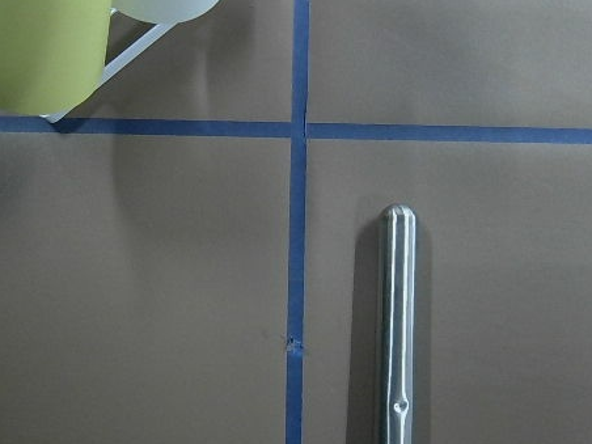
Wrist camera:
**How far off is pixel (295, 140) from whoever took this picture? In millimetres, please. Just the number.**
382

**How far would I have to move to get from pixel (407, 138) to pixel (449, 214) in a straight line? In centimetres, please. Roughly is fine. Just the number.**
5

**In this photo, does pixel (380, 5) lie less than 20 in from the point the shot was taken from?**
yes

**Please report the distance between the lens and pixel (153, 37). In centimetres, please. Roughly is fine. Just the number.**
38

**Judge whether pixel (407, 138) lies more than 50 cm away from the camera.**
no

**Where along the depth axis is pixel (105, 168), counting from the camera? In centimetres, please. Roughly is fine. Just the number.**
37

